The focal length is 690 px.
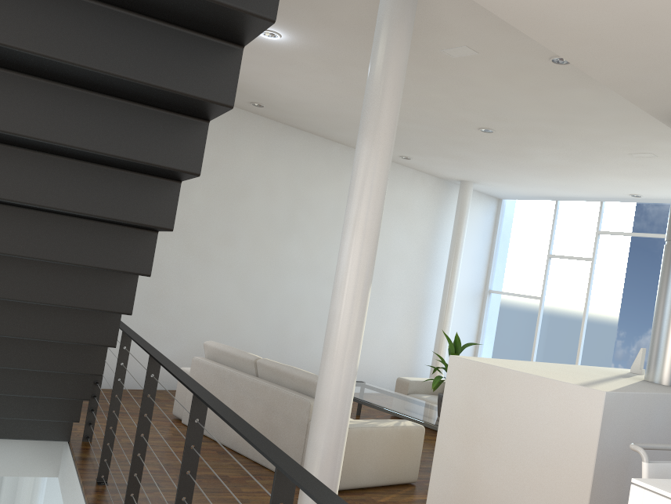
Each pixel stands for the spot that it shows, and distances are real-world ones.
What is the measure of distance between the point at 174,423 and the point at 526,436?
2.60 meters

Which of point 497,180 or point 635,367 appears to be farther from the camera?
point 497,180

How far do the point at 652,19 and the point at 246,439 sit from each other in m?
2.06

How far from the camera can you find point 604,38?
272 cm

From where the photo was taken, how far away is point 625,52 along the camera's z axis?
9.24 ft

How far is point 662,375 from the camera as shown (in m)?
3.38

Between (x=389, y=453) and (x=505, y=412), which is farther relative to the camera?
(x=389, y=453)

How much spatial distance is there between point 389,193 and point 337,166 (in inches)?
29.9

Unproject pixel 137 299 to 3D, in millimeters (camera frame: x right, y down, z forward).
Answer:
(-1542, 373, 5454)

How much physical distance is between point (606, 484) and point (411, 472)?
60.2 inches

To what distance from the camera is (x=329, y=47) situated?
4.00 metres

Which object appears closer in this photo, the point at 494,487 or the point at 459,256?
the point at 494,487

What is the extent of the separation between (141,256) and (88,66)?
0.92 m

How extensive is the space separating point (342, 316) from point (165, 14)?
4.28 feet

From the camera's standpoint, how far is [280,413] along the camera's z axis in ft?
12.5

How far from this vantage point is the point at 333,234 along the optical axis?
22.0 ft

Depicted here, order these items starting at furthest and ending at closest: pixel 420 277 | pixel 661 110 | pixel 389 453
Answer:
pixel 420 277 → pixel 389 453 → pixel 661 110

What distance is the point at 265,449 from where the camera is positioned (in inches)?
57.7

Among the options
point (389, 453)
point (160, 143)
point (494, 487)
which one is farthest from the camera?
point (389, 453)

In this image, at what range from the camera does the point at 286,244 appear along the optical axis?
6355 mm

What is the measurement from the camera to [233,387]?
4.20 m

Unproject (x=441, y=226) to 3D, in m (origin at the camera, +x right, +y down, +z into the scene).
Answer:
(1.19, -0.29, 7.74)

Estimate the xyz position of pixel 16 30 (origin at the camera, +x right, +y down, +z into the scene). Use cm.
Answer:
(-74, -51, 164)
